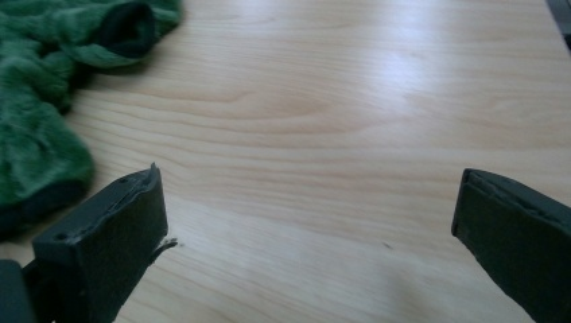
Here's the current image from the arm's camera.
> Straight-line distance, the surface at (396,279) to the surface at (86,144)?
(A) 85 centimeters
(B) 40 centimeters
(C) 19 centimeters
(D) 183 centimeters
C
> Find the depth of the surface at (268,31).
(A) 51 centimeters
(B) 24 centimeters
B
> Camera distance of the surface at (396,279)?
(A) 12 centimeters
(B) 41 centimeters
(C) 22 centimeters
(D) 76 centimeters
A
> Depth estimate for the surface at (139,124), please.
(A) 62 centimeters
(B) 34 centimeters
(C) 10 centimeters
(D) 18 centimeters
D
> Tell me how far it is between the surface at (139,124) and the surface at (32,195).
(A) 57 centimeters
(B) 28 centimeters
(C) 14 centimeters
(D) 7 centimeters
D
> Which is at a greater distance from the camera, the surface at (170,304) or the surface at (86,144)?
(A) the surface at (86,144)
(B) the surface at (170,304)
A
